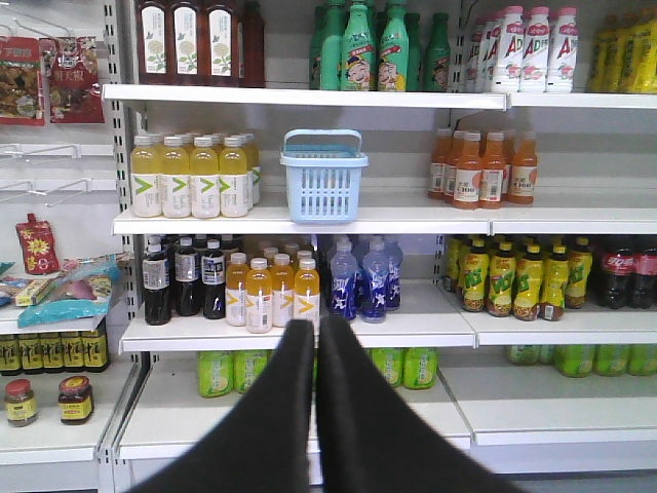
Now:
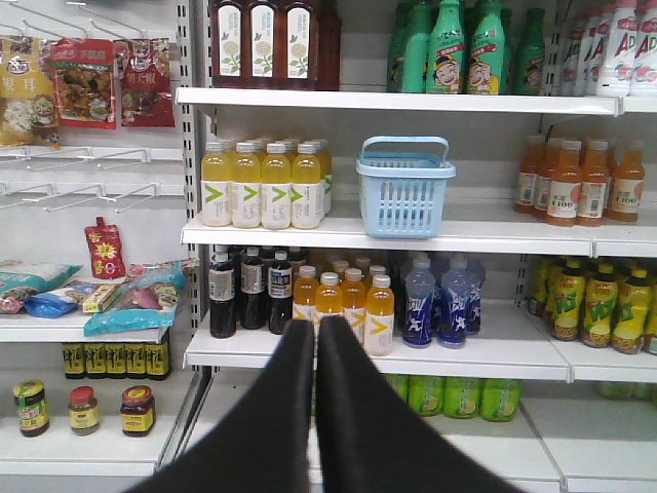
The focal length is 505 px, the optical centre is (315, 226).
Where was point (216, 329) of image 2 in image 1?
[151, 316]
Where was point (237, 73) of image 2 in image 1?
[163, 70]
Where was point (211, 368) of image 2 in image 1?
[150, 357]
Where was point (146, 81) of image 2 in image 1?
[74, 78]
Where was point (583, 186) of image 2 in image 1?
[483, 173]
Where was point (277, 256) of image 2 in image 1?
[210, 245]
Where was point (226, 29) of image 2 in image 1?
[150, 29]
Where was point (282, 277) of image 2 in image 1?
[215, 265]
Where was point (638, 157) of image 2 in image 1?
[531, 147]
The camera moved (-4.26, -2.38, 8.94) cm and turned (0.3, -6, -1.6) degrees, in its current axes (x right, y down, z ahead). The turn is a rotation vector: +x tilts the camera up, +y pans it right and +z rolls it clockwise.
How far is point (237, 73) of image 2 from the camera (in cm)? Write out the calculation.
Match in image 1: (163, 70)
Lens distortion: small
With the camera's turn undone = (163, 70) rotated by (-0.3, 6, 1.6) degrees = (224, 73)
Disparity in x = 224 - 237 = -13 px
Pixels from centre = 224 - 315 = -91 px
Depth = (focal length * move right - pixels from centre * move ahead) / disparity = (505 * (-4.26) - (-91) * 8.94) / (-13) = (-2151.3 - (-813.54)) / (-13) = -1337.76 / (-13) = 102.9 cm
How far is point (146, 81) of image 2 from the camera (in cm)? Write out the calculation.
Match in image 1: (74, 78)
Lens distortion: small
With the camera's turn undone = (74, 78) rotated by (-0.3, 6, 1.6) degrees = (140, 81)
Disparity in x = 140 - 146 = -6 px, too small to triangulate
Depth ~ 129.7 cm
